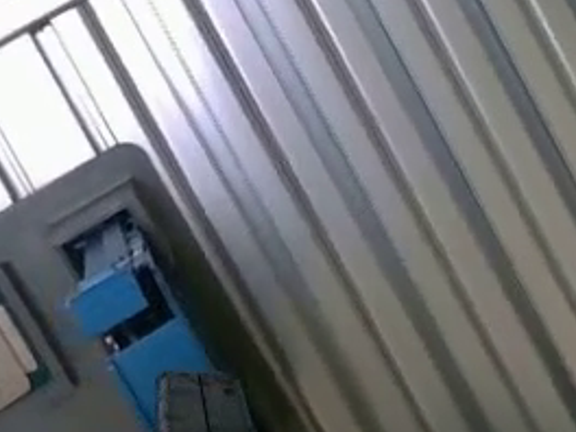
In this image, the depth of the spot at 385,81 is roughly 36.1 cm.
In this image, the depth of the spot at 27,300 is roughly 34.1 cm.
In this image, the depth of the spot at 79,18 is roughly 33.6 cm.
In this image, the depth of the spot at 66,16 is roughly 33.5 cm.
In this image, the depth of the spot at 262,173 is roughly 35.7 cm.
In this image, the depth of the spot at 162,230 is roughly 34.5 cm.
